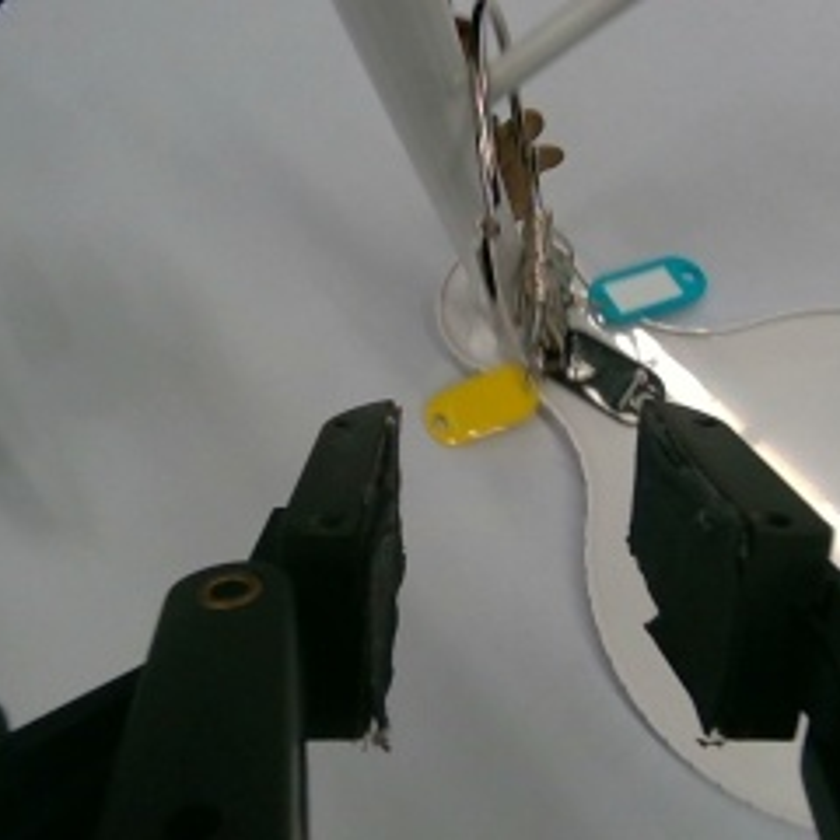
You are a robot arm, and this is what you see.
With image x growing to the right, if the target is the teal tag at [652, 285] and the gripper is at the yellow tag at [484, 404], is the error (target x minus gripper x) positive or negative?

Positive

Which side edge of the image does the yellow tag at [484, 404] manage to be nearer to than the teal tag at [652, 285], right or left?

Left

